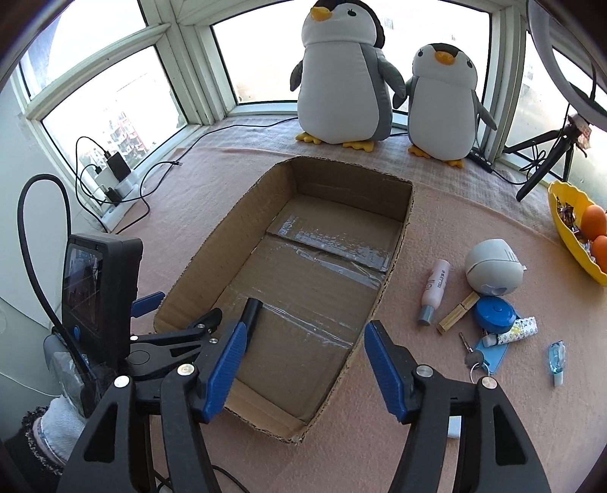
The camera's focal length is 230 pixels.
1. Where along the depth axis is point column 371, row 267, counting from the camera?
From the lens, point column 371, row 267 is about 24.1 cm away.
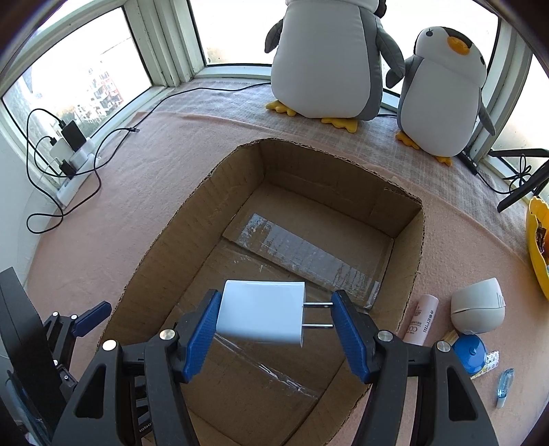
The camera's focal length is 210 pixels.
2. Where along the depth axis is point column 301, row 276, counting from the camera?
From the lens, point column 301, row 276 is about 18.3 cm away.
